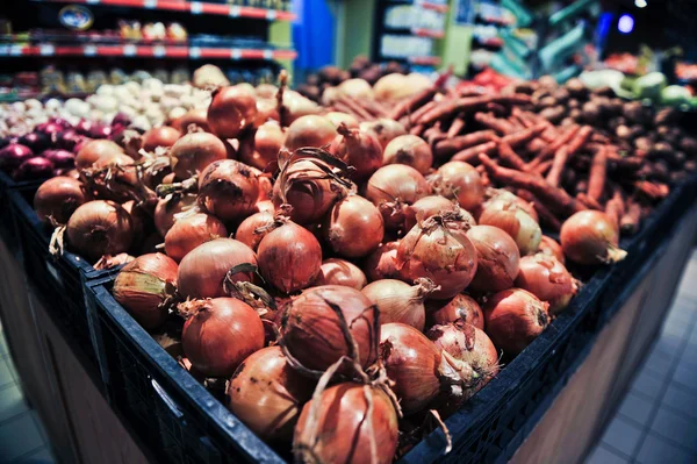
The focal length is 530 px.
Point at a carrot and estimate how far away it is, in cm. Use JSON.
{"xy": [533, 187], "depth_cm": 84.4}
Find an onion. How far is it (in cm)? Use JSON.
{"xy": [325, 327], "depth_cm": 39.9}
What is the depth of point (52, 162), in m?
0.879
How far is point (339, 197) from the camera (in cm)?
57.7
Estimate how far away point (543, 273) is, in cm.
63.0
